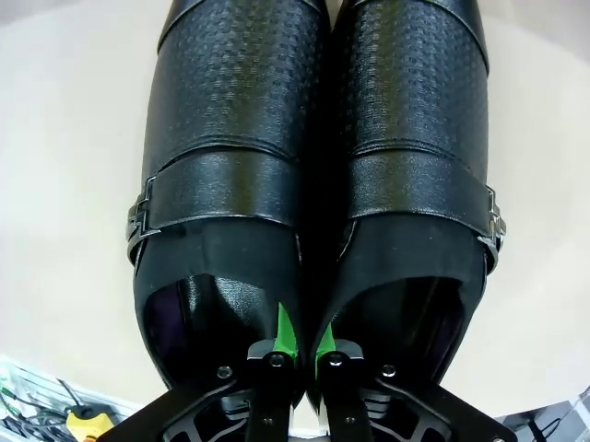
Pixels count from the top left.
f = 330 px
Of the spot at 88,334 and the spot at 354,187, the more distant from the viewpoint is the spot at 88,334.
The camera is separated from the spot at 134,67 by 6.3 inches.
Seen from the camera, the spot at 484,150 lies at a depth of 4.7 inches.
The spot at 484,150 and the spot at 354,187 sit about 2.5 inches from each other.
Between the spot at 139,428 and the spot at 17,254, the one closer to the camera is the spot at 139,428.
The spot at 231,174 sits 4.0 inches from the camera.
The distance of the spot at 134,67 from the spot at 88,334 is about 8.0 inches.
Straight-line distance, the spot at 139,428 to the spot at 231,174: 3.1 inches.
